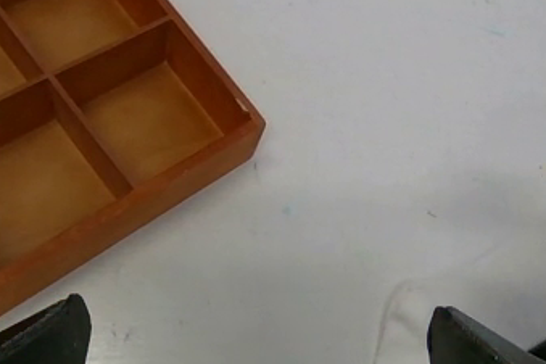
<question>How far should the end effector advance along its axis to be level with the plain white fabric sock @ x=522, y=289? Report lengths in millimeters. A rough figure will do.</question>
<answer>175 millimeters</answer>
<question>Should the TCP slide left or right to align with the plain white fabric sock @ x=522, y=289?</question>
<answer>right</answer>
